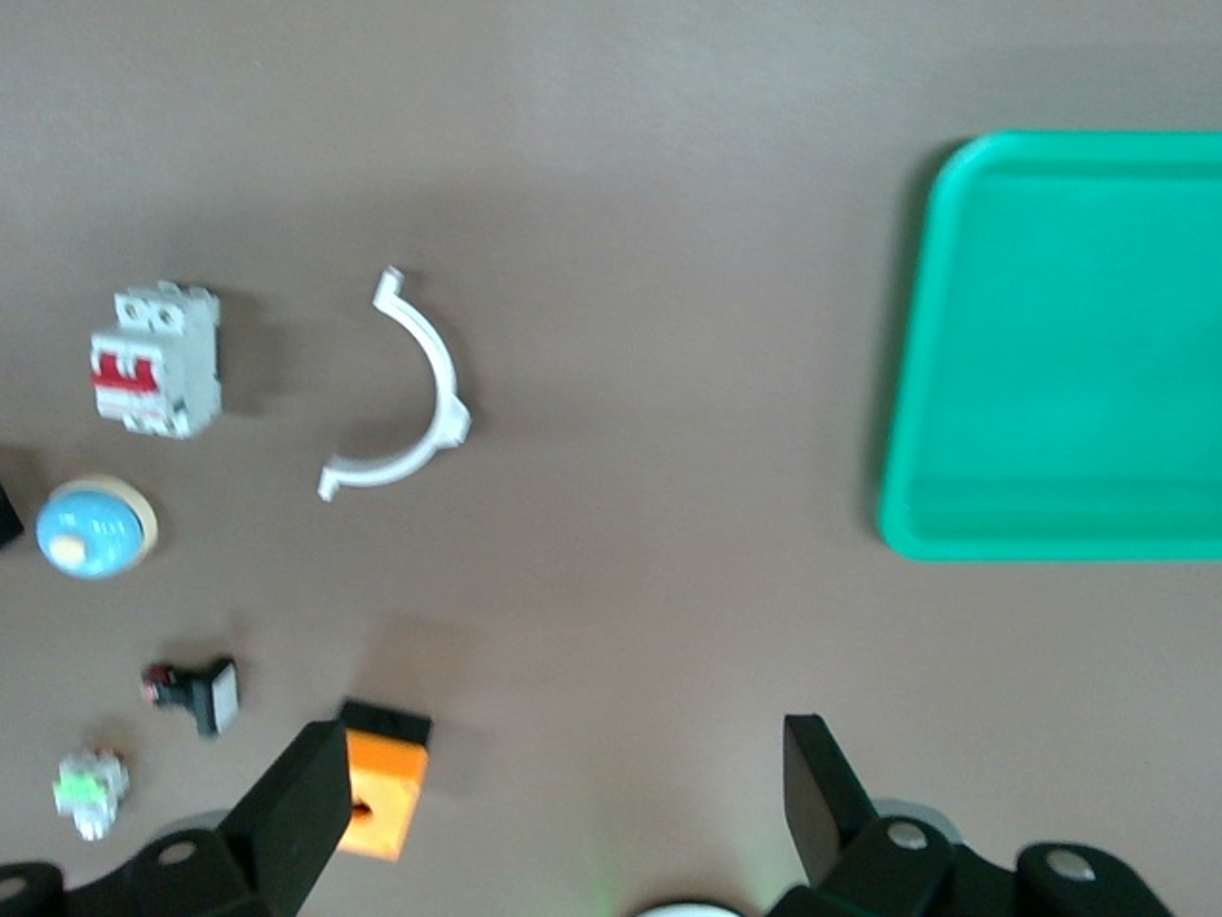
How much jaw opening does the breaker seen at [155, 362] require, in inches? About 2.6 inches.
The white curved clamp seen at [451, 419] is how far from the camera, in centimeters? About 45.2 centimeters.
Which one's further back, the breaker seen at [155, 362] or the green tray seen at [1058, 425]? I think the green tray.
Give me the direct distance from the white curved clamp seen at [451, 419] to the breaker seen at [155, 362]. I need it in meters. Around 0.160 meters.
